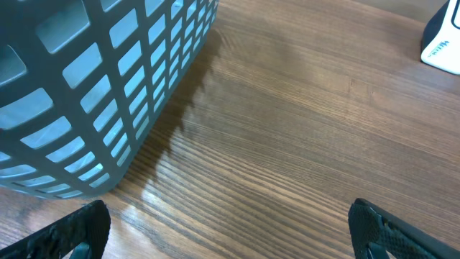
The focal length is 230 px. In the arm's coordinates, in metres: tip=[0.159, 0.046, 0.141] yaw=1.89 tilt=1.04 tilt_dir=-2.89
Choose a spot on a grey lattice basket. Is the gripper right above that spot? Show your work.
Grey lattice basket: at (60, 112)
Going straight down, the gripper lands at: (209, 252)
Offset right in the picture ≈ -0.086 m
Offset up in the picture ≈ 0.047 m
Picture right, in the arm's axes = (cos(yaw), sin(yaw)) = (cos(1.89), sin(1.89)) = (-0.314, 0.949)
Picture up, in the arm's axes = (-sin(yaw), cos(yaw)) = (-0.949, -0.314)
Move = offset right * picture right + offset up * picture up = -0.086 * (-0.314, 0.949) + 0.047 * (-0.949, -0.314) = (-0.018, -0.096) m
Target = tip + move = (0.159, 0.046) + (-0.018, -0.096) = (0.141, -0.050) m
Length of the move = sqrt((-0.018)^2 + (-0.096)^2) = 0.098 m
Lined up (within 0.02 m)? 0.098 >= 0.02, so no
